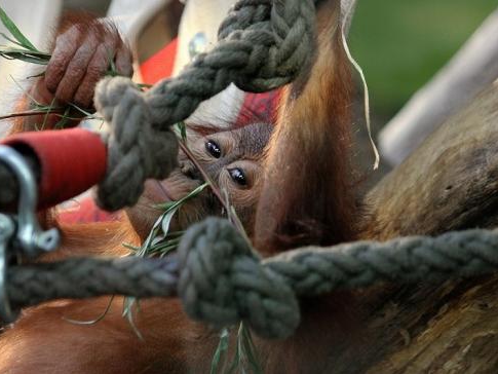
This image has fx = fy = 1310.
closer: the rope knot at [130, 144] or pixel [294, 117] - The rope knot at [130, 144]
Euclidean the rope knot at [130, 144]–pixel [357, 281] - 7.4 inches
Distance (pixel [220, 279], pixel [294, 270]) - 2.2 inches
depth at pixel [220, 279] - 35.5 inches
